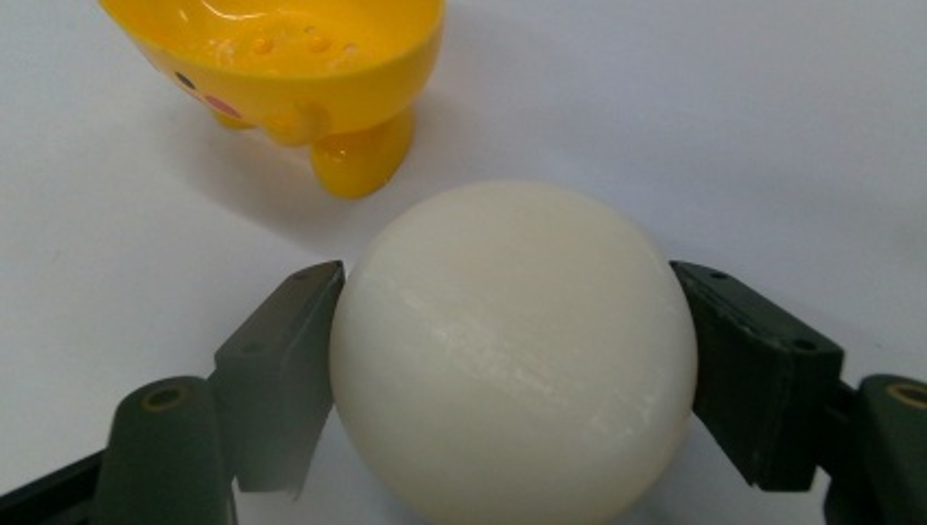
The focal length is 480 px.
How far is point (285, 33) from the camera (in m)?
0.17
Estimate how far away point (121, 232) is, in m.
0.17
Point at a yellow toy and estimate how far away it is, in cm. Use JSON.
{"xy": [280, 82], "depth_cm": 11.1}
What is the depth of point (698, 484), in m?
0.11
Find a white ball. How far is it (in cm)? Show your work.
Location: (512, 333)
Edge pixels: (333, 353), (694, 353)
Apparent size = 694 - 333 = 361 px
True size ≈ 6.1 cm
Depth = focal length · true size / apparent size = 480 · 6.1 / 361 = 8.1 cm
